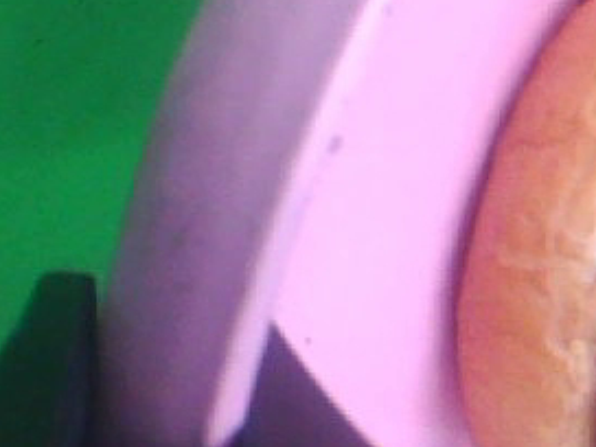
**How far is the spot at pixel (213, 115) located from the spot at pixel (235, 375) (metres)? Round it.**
0.02 metres

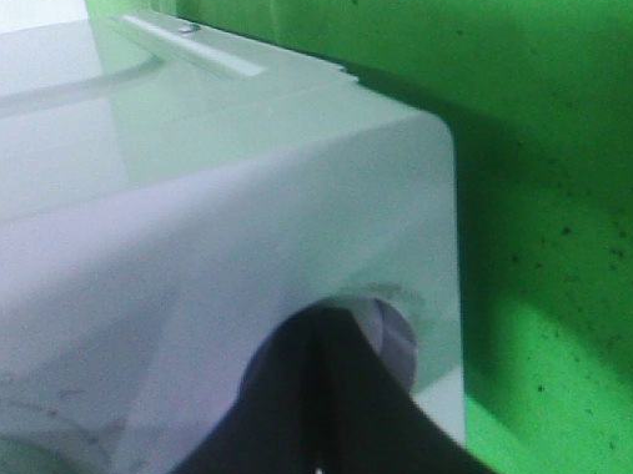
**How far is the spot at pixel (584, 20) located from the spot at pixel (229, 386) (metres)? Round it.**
0.08 metres

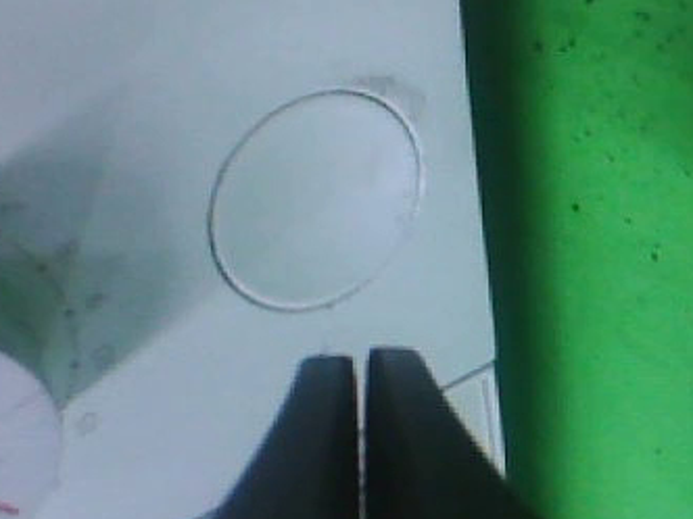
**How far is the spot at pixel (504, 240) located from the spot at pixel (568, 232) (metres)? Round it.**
0.02 metres

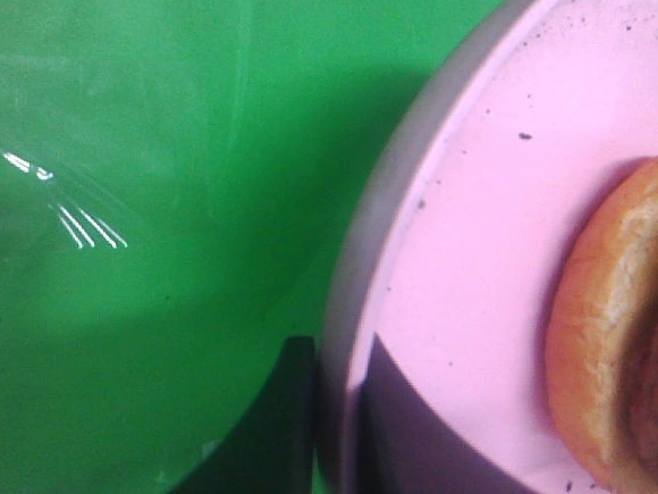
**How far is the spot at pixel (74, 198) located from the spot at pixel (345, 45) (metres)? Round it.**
0.11 metres

